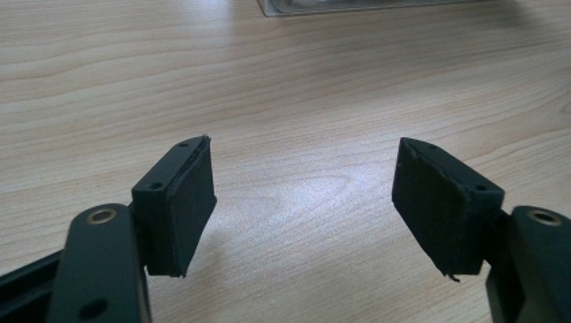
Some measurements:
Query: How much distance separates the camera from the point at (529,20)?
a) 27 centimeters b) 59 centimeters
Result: a
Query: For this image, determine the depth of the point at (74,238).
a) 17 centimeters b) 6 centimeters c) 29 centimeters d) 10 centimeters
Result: b
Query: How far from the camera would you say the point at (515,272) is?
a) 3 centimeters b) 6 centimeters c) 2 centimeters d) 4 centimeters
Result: b
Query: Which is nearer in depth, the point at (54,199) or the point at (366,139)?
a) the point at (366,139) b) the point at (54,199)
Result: b
